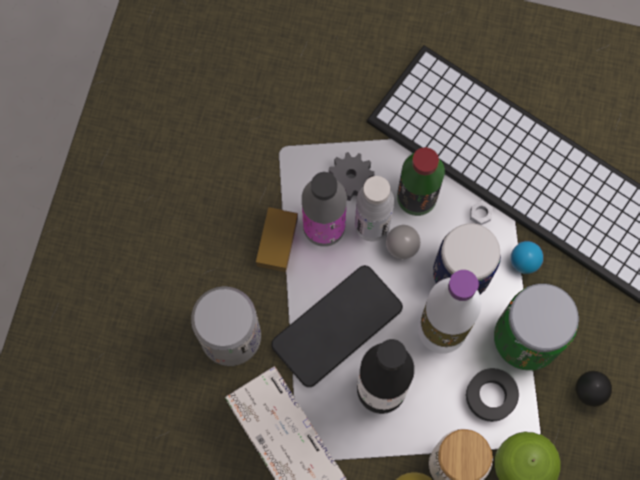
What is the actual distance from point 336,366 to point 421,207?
0.727 feet

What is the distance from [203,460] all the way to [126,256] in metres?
0.273

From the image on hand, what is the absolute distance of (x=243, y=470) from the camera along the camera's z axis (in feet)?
4.557

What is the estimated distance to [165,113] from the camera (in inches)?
59.75

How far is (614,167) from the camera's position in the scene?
1.481 metres

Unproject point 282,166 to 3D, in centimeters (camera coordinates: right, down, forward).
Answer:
(-4.8, -9.4, 149.4)

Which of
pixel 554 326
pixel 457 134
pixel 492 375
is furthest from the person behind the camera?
pixel 457 134

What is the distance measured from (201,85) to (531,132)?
1.415 ft

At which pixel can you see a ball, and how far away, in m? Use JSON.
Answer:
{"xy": [403, 241], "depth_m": 1.422}

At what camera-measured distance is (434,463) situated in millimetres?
1319

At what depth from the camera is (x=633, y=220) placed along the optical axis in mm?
1459

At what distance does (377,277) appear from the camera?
4.738 feet

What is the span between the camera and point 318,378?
1409 millimetres

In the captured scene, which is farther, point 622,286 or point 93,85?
point 93,85

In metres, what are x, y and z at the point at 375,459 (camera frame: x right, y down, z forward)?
(0.066, 0.262, 1.392)

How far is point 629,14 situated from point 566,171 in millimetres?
1173

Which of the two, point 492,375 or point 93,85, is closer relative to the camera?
point 492,375

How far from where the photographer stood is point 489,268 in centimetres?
135.0
